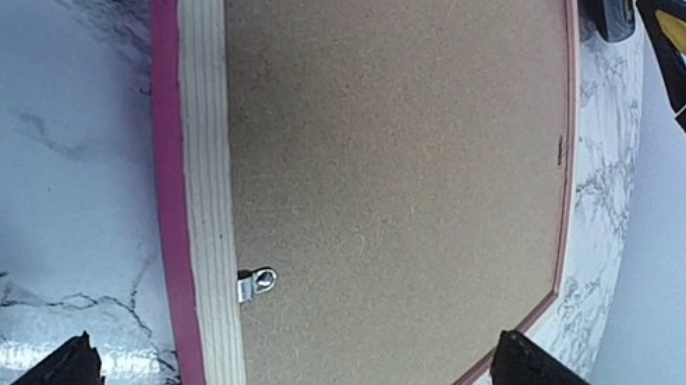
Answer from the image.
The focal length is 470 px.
If this photo were rotated 180 degrees, would the small metal clip at (255, 282) end up to the right or left of the yellow-handled screwdriver at (682, 36)?
Answer:
Right
To get the yellow-handled screwdriver at (682, 36) sharp after focusing on the small metal clip at (255, 282), would the focus have to move closer in?
Answer:
No
If the yellow-handled screwdriver at (682, 36) and the small metal clip at (255, 282) traded places in a tray, with the yellow-handled screwdriver at (682, 36) moving to where the small metal clip at (255, 282) is, which way in the image would the yellow-handled screwdriver at (682, 36) move, right or left?
Answer:
Left
If the yellow-handled screwdriver at (682, 36) and the small metal clip at (255, 282) swapped places, would the yellow-handled screwdriver at (682, 36) end up farther from the camera than it is now?
Answer:
No
